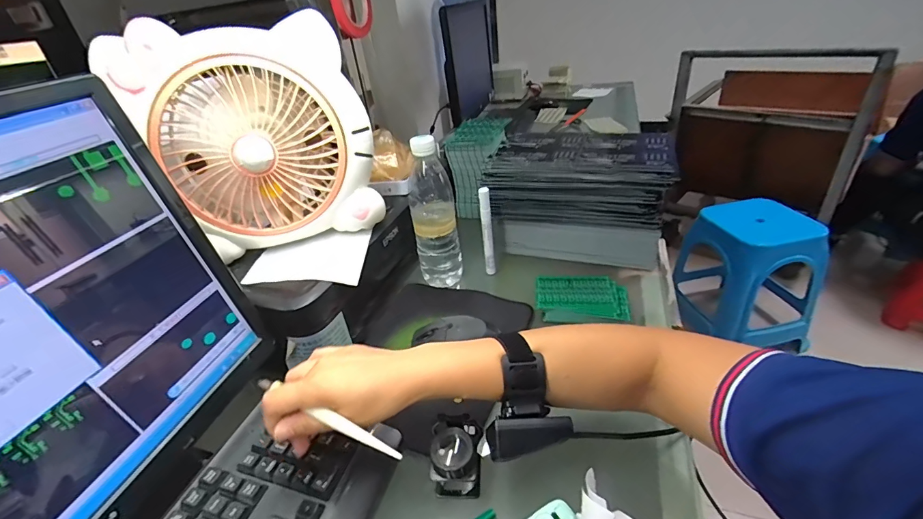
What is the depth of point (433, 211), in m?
0.575
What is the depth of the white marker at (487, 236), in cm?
61.7
